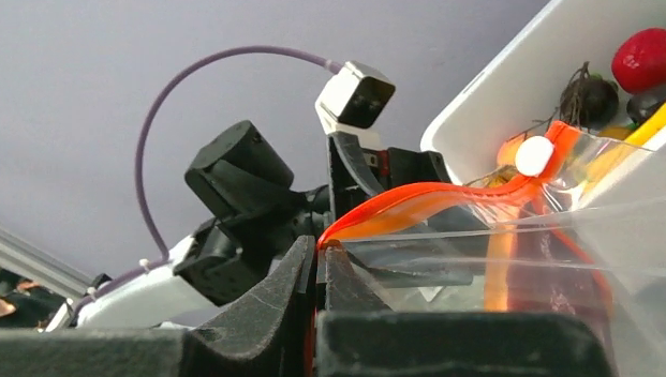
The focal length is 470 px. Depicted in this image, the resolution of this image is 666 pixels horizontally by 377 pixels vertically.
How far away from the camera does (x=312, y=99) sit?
2.400ft

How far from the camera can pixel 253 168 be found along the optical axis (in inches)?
13.99

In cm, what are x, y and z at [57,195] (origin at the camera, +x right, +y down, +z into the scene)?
(-42.6, 1.1, 71.8)

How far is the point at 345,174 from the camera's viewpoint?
0.296 metres

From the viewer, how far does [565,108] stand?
587mm

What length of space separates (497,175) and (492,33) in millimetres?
271

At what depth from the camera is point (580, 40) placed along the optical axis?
58.0 centimetres

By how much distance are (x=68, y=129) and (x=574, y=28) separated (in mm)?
714

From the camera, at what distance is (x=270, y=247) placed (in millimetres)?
389

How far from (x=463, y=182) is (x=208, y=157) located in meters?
0.395

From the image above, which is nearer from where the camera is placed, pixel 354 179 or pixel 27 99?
pixel 354 179

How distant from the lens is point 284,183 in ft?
1.223

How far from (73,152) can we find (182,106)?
0.179m

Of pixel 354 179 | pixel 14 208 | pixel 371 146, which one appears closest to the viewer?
pixel 354 179

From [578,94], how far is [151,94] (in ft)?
1.925

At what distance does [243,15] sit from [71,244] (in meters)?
0.454

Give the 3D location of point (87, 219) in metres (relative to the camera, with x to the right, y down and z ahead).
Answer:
(-0.389, 0.048, 0.736)

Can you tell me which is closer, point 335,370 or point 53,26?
point 335,370

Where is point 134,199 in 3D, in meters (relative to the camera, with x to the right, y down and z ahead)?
(-0.315, 0.018, 0.740)

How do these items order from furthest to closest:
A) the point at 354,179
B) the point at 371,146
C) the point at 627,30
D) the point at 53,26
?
1. the point at 53,26
2. the point at 627,30
3. the point at 371,146
4. the point at 354,179

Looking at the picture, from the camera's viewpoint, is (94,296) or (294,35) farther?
(294,35)

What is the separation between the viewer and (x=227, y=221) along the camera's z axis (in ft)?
1.231

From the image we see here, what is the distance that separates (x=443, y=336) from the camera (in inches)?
1.26
